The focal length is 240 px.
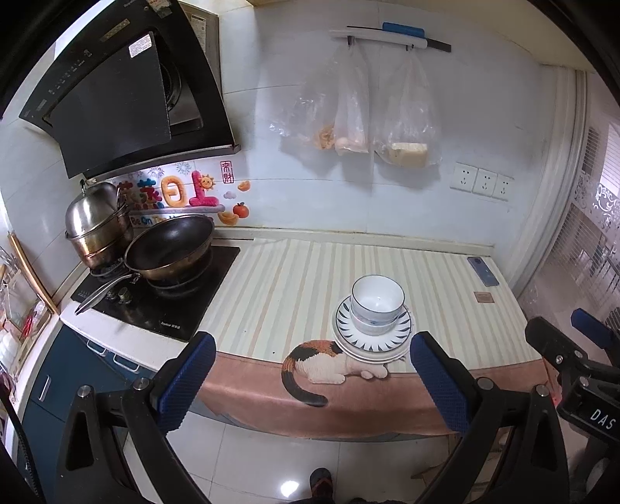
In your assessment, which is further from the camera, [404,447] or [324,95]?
[404,447]

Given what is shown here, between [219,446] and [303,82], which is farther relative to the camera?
[219,446]

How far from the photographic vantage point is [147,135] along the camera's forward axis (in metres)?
0.421

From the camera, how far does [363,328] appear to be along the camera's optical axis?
0.475 m

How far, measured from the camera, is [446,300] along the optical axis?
603 millimetres

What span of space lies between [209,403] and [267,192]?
649 millimetres

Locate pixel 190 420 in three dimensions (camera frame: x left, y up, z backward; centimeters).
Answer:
(62.4, -83.9, -90.7)

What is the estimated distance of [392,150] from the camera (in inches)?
20.89

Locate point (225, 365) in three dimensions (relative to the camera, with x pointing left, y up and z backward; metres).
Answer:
(0.188, -0.235, -0.469)

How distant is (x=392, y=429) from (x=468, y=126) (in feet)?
2.787

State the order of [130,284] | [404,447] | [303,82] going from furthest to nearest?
[404,447] > [130,284] > [303,82]

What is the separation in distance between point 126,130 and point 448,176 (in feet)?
3.127

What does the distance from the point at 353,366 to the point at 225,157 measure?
70.0cm

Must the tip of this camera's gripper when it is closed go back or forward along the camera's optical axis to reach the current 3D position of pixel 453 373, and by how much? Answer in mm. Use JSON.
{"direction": "back", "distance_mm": 58}

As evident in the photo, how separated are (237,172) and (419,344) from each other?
0.747m

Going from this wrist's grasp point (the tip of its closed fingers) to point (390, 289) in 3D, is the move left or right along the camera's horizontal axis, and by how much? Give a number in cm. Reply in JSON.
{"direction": "right", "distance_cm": 17.7}

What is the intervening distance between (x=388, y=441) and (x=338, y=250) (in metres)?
0.947

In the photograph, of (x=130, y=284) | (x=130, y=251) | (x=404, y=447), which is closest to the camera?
(x=130, y=251)

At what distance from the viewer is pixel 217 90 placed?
0.419 metres

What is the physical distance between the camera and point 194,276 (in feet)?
2.015

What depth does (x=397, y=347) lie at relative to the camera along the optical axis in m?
0.462

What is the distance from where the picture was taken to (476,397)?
58 millimetres

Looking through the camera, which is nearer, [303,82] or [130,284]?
[303,82]

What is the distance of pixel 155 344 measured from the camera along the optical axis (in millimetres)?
494

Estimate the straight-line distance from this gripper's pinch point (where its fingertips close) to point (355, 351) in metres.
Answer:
0.373

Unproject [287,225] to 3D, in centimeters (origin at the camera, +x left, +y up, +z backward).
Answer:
(7.8, 12.0, -82.1)

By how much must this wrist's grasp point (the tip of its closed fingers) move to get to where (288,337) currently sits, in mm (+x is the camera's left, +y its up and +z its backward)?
(49, -147, -402)
